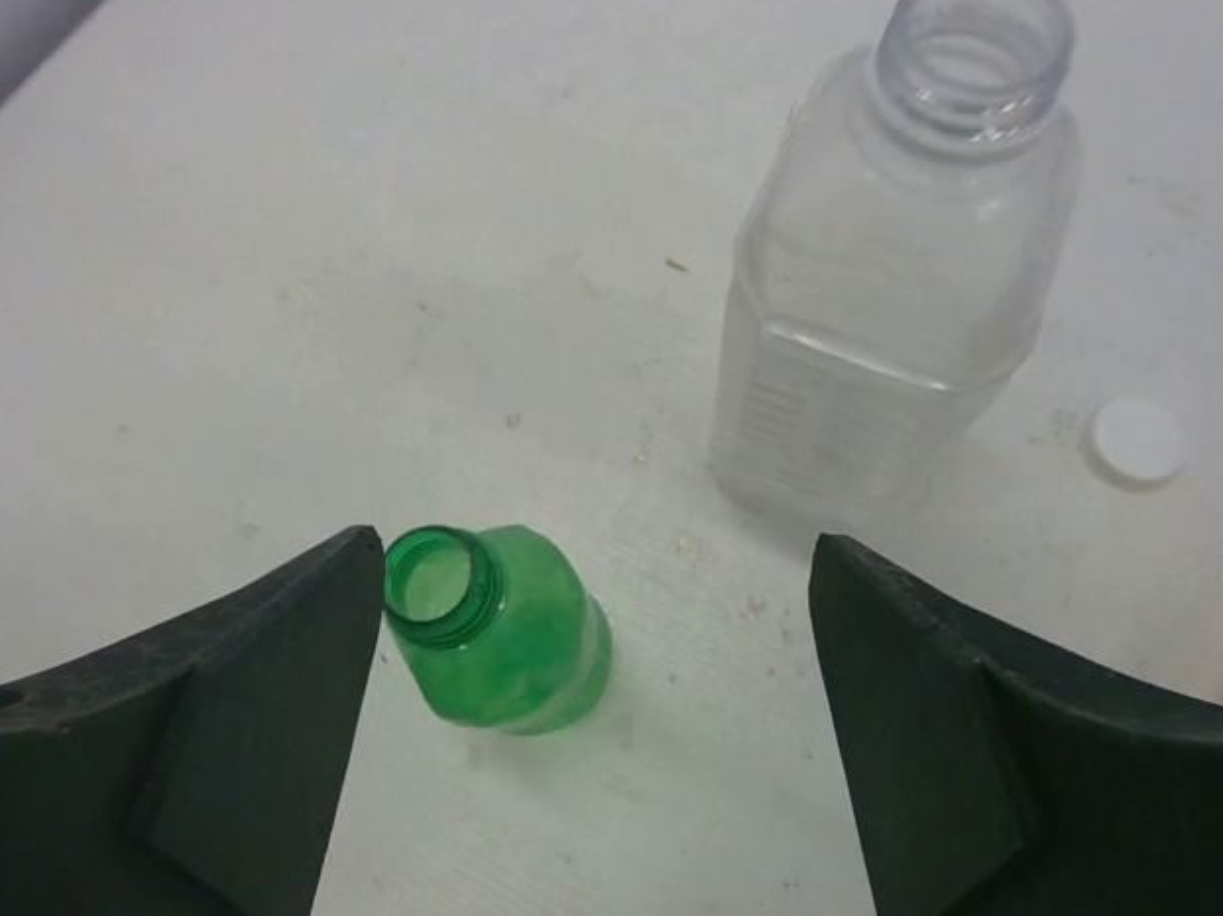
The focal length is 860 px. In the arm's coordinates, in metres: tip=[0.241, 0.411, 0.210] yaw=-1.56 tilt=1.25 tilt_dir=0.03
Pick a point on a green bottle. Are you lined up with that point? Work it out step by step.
Green bottle: pixel (492, 612)
Spot straight below the gripper: (634, 678)
Gap right in the picture ≈ -0.029 m
Gap up in the picture ≈ -0.001 m
Picture right, in the arm's axes = (cos(yaw), sin(yaw)) = (cos(-1.56), sin(-1.56)) = (0.011, -1.000)
Picture up, in the arm's axes = (-sin(yaw), cos(yaw)) = (1.000, 0.011)
Move = gap right · picture right + gap up · picture up = -0.029 · (0.011, -1.000) + (-0.001) · (1.000, 0.011) = (-0.001, 0.029) m
Target = tip + move = (0.241, 0.411) + (-0.001, 0.029) = (0.240, 0.440) m
Length of the move = √((-0.001)² + 0.029²) = 0.029 m
Lined up (within 0.02 m)? 0.029 ≥ 0.02, so no
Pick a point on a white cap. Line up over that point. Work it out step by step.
White cap: pixel (1135, 439)
Spot straight below the gripper: (634, 678)
Gap right in the picture ≈ 0.215 m
Gap up in the picture ≈ 0.094 m
Picture right, in the arm's axes = (cos(yaw), sin(yaw)) = (cos(-1.56), sin(-1.56)) = (0.011, -1.000)
Picture up, in the arm's axes = (-sin(yaw), cos(yaw)) = (1.000, 0.011)
Move = gap right · picture right + gap up · picture up = 0.215 · (0.011, -1.000) + 0.094 · (1.000, 0.011) = (0.096, -0.214) m
Target = tip + move = (0.241, 0.411) + (0.096, -0.214) = (0.337, 0.197) m
Length of the move = √(0.096² + (-0.214)²) = 0.235 m
Lined up before the move (within 0.02 m)? 0.235 ≥ 0.02, so no
